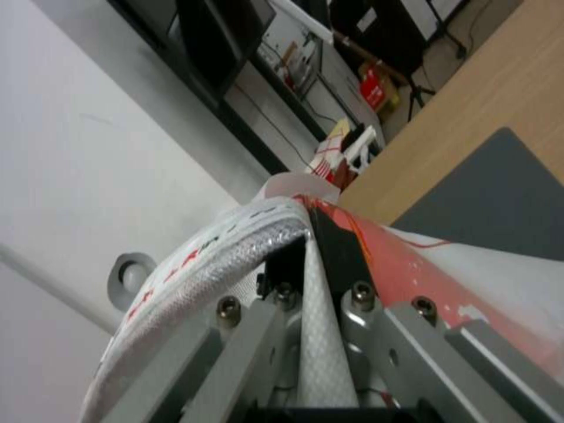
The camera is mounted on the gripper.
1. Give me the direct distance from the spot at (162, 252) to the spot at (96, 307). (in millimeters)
~501 millimeters
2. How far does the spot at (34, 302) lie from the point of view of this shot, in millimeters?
~1189 millimeters
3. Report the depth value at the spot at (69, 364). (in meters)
~1.17 meters
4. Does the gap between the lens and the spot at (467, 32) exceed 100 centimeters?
Yes
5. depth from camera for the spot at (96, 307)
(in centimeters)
~129 centimeters
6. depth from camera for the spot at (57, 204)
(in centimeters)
~104 centimeters
